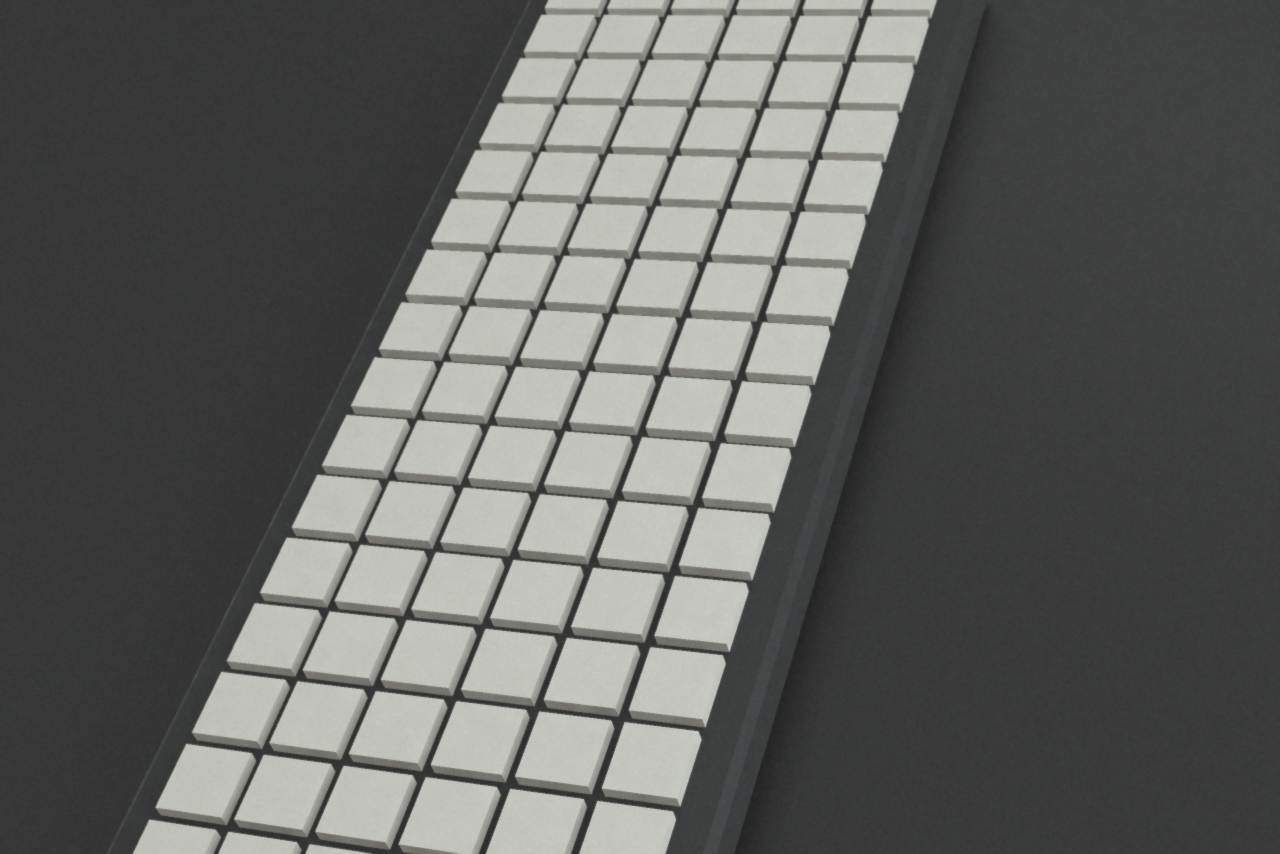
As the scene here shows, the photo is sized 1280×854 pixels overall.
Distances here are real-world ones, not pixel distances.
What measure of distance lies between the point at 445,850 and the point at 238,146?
272mm

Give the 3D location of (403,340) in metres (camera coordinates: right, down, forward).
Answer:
(-0.058, -0.021, 0.543)

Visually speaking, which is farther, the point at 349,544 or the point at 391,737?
the point at 349,544

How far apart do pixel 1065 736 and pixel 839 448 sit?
0.09 metres

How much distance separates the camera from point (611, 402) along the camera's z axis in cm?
51.3

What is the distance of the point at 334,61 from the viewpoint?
658 millimetres

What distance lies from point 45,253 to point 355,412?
0.474 ft

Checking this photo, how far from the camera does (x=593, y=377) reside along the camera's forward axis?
52.0 centimetres

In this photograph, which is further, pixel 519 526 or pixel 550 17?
pixel 550 17

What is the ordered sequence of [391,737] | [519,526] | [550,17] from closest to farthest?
1. [391,737]
2. [519,526]
3. [550,17]

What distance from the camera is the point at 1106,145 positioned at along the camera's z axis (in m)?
0.56

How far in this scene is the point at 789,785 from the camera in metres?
0.45

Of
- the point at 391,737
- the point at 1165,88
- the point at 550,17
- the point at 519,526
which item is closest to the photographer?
the point at 391,737

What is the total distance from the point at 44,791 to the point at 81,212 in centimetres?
20.3

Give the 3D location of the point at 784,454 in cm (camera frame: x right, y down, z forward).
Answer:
(3.2, 0.6, 49.0)

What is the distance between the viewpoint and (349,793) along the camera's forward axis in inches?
17.87

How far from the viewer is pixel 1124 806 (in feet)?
1.42

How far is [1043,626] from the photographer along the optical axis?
464 millimetres

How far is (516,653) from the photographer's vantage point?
46.9cm

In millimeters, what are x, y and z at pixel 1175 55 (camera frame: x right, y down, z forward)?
(140, -97, 576)

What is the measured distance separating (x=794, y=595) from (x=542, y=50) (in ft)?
0.68

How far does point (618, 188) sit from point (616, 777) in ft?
0.59
